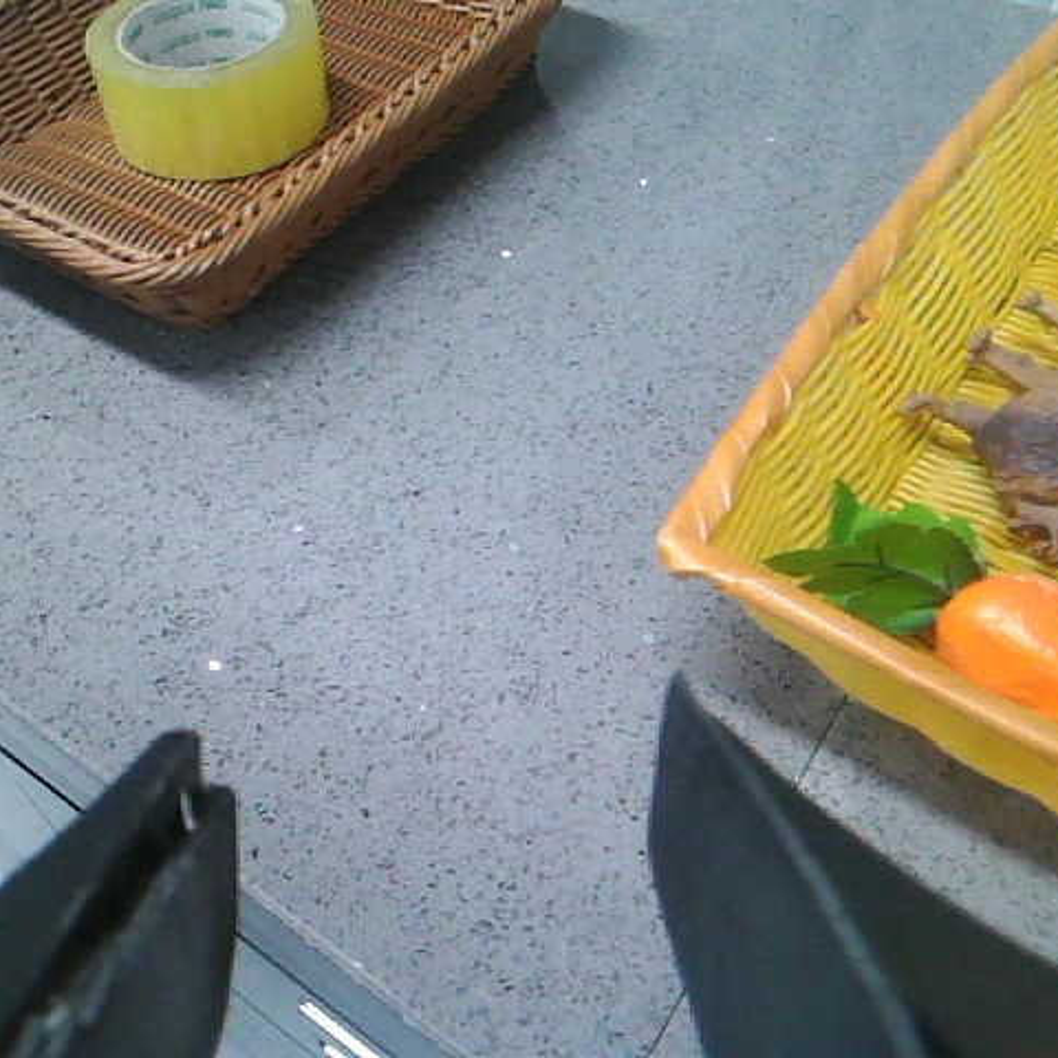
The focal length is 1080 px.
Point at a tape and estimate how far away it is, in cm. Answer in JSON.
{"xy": [208, 78], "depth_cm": 48.9}
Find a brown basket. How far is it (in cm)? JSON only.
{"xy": [157, 221], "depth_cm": 51.1}
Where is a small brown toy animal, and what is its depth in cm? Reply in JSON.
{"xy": [1039, 441], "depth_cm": 35.6}
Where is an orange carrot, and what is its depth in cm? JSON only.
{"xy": [1039, 651], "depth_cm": 29.7}
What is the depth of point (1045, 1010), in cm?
6.3
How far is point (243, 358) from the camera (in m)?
0.465
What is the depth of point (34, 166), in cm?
54.7
